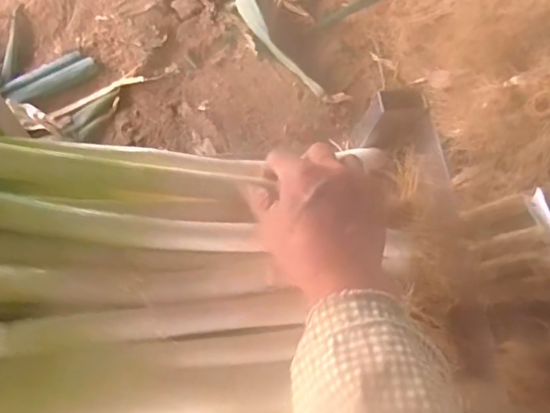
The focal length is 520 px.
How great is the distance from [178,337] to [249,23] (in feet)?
2.204

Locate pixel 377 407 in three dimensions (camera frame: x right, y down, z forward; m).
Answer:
(0.050, 0.098, 0.263)

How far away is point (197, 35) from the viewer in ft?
2.991

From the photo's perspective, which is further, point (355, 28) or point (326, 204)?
point (355, 28)

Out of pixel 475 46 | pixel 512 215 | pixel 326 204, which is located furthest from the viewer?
pixel 475 46

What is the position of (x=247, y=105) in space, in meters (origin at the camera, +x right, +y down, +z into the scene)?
(-0.046, -0.168, 0.849)

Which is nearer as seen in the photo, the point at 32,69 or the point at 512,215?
the point at 512,215

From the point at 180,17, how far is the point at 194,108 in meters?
0.206

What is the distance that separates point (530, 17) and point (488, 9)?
2.69 inches

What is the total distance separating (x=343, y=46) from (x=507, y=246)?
0.446 metres

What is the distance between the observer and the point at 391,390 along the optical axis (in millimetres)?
270

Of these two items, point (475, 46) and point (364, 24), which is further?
point (364, 24)

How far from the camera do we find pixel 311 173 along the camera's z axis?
37.8cm

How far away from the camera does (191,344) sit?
16.11 inches

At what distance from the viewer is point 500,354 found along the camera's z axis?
0.658 m

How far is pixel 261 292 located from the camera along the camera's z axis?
1.326 ft

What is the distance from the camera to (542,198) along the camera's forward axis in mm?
691

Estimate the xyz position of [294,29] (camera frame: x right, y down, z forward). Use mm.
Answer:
(34, -321, 929)

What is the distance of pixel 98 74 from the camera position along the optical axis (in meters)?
0.833

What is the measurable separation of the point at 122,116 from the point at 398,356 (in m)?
0.652

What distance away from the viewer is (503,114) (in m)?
0.703

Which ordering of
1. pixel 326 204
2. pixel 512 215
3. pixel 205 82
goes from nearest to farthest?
1. pixel 326 204
2. pixel 512 215
3. pixel 205 82

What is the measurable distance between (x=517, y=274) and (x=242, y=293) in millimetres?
427
